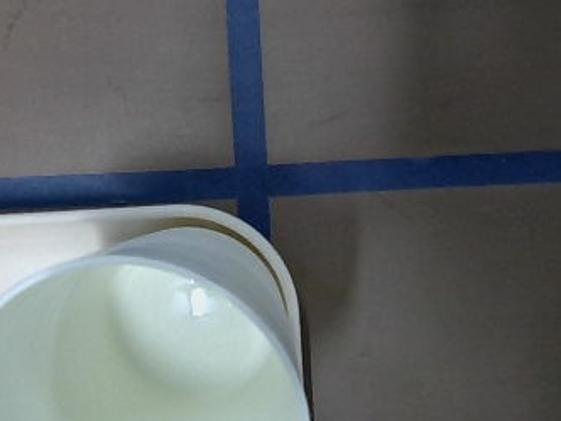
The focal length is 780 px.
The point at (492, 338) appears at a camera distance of 24.8 centimeters.
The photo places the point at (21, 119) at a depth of 24.4 centimeters.
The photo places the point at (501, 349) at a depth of 24.8 centimeters.
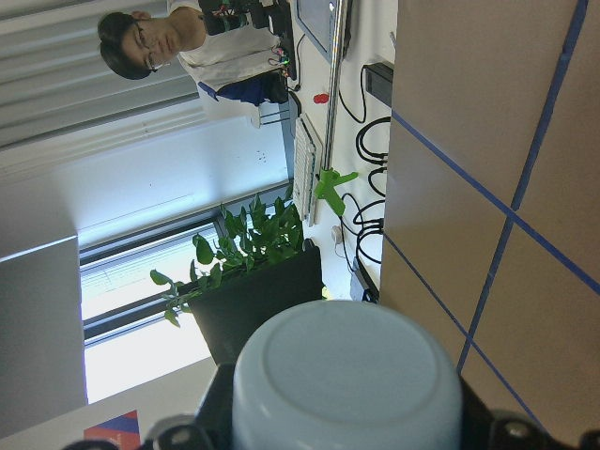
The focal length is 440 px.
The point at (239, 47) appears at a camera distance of 145.7 centimeters.
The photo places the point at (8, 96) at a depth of 304.1 centimeters.
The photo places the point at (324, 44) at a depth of 87.1 centimeters.
